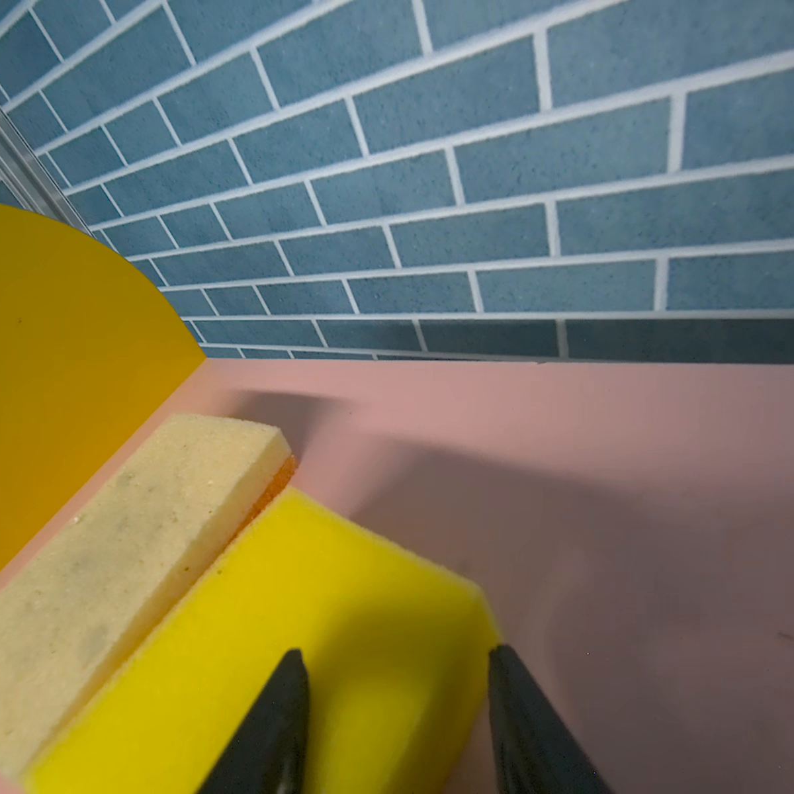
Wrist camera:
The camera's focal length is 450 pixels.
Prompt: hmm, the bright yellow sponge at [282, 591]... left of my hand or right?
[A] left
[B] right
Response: A

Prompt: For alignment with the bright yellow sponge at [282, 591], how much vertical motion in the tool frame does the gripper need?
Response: 0.5 cm up

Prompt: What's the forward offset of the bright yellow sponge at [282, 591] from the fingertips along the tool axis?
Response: 1.5 cm

